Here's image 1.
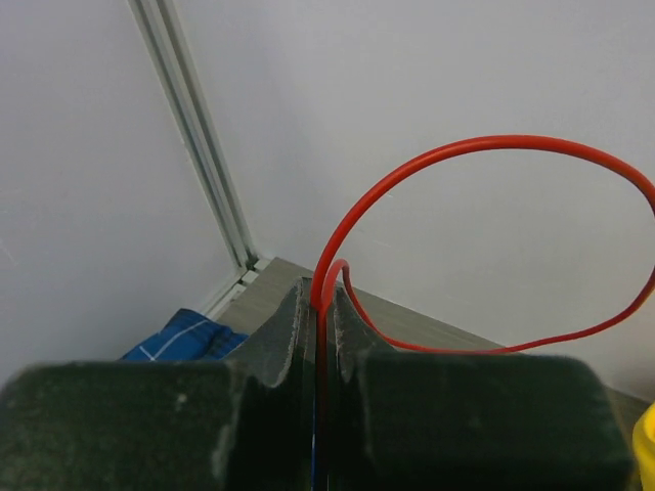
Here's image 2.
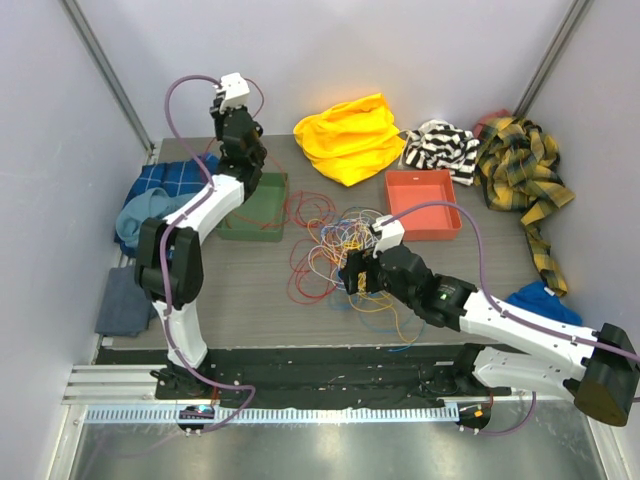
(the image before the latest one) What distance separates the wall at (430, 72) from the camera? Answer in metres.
Approximately 0.306 m.
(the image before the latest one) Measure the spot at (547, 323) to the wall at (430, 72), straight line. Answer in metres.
approx 0.273 m
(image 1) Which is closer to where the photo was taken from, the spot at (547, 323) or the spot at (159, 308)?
That's the spot at (547, 323).
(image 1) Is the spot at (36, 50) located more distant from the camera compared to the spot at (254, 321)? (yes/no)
no
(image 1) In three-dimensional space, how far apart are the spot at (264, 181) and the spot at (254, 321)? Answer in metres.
Close to 0.183 m.
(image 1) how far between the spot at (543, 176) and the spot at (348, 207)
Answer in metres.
Just about 0.204 m.
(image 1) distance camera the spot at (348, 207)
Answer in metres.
That's 0.454 m.
